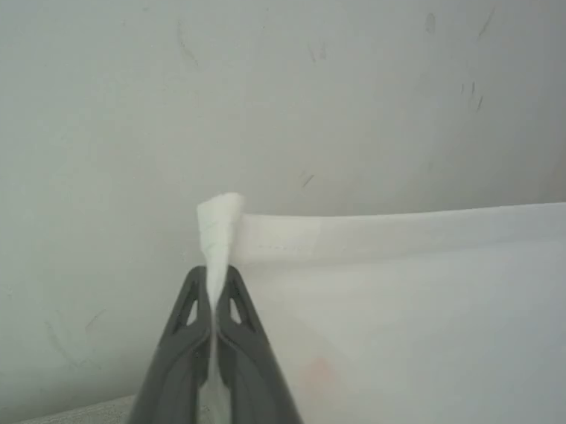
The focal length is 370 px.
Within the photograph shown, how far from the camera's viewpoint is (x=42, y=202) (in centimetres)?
21.6

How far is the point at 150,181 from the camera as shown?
0.241m

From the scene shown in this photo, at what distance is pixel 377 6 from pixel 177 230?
201mm

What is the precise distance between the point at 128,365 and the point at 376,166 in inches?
11.07

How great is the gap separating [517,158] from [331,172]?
202 millimetres

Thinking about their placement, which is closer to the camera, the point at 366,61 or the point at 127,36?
the point at 127,36

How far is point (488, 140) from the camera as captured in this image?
35.2cm

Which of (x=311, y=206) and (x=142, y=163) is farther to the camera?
(x=311, y=206)

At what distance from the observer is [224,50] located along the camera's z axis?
8.61 inches

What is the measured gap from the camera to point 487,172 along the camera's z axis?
37.5cm

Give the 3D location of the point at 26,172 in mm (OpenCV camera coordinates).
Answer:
(-157, -24, 204)

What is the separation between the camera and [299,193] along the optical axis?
0.979ft

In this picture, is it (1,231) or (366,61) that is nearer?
(1,231)

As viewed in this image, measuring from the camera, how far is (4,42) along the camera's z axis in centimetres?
16.9

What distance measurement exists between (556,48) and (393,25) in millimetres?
185

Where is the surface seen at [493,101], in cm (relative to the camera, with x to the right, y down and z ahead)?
(17.1, -9.1, 33.0)

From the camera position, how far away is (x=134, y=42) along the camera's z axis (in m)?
0.196
